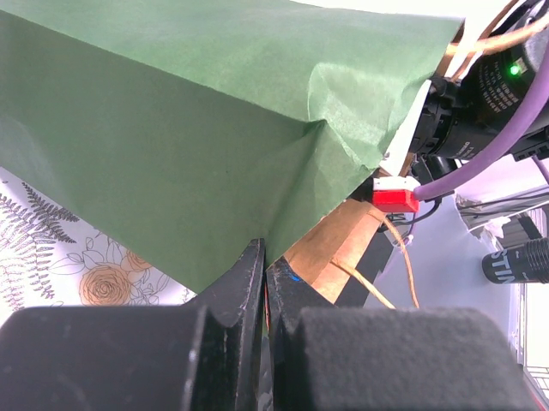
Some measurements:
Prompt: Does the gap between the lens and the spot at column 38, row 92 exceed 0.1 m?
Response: yep

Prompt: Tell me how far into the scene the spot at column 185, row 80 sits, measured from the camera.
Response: about 0.13 m

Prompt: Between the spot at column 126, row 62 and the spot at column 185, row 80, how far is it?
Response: about 0.04 m

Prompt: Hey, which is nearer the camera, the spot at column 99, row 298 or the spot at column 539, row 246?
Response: the spot at column 99, row 298

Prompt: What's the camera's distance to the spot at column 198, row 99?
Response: about 0.13 m

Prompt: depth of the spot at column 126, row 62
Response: about 0.14 m

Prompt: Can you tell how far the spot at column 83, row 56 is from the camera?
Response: about 0.16 m

